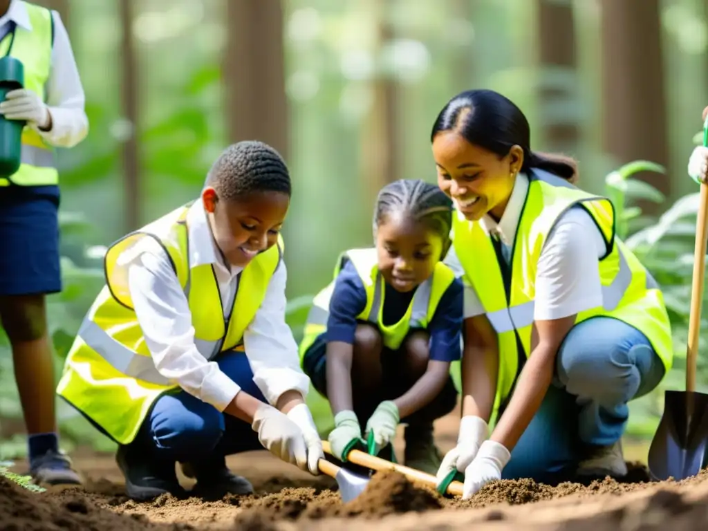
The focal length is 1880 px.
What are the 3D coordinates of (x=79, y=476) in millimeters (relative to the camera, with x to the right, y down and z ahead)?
(-976, 750, 6676)

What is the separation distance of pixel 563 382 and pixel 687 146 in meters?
34.4

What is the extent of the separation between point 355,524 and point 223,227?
2325mm

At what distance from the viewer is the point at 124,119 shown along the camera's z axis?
1652 centimetres

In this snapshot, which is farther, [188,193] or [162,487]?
[188,193]

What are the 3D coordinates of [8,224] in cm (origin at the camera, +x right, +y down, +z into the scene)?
(-120, -14, 652)

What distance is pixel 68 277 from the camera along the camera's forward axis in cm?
945

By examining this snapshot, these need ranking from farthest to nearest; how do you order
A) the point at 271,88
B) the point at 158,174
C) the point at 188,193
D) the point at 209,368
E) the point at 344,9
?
the point at 344,9 > the point at 188,193 > the point at 158,174 > the point at 271,88 > the point at 209,368

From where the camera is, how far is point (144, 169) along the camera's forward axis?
16.6 m

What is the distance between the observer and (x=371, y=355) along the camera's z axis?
6328mm

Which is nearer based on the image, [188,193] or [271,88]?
[271,88]

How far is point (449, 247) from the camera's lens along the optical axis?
6441 millimetres

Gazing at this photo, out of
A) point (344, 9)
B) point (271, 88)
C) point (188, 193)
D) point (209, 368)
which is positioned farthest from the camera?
point (344, 9)

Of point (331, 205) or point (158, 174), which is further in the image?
point (331, 205)

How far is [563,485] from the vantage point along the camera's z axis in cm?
548

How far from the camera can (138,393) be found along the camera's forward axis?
6094 mm

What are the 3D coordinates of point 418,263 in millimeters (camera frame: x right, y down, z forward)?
(209, -8, 6055)

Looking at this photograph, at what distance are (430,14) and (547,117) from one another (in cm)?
1585

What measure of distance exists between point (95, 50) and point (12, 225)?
86.3 feet

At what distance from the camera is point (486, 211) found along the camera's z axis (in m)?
6.00

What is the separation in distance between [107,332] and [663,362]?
1.86 metres

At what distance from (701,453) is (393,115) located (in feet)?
64.7

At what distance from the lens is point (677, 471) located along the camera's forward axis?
5918mm
